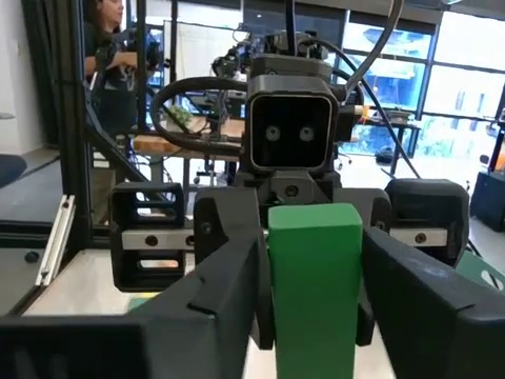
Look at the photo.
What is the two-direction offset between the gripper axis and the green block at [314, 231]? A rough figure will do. 3mm left and 13mm up, roughly.
